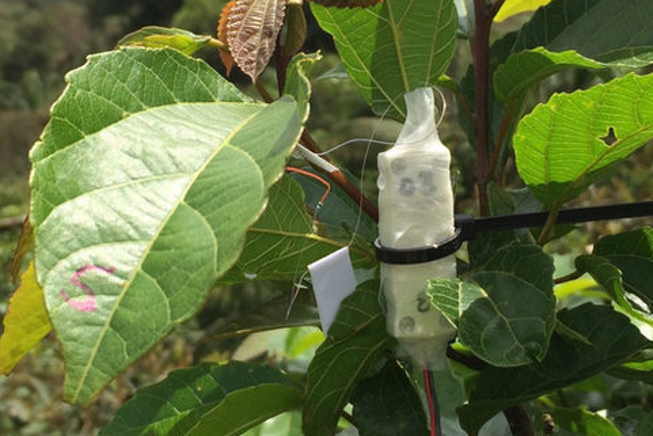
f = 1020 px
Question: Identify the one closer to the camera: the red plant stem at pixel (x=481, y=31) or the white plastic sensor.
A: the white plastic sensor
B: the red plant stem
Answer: A: the white plastic sensor

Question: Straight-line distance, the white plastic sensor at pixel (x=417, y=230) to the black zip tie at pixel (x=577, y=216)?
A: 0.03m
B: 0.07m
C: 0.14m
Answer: B: 0.07m

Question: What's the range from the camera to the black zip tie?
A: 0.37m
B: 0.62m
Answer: A: 0.37m

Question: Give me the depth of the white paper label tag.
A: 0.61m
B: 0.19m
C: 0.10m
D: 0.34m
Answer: D: 0.34m

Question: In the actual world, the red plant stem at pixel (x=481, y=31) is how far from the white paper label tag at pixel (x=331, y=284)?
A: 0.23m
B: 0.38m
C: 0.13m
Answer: C: 0.13m

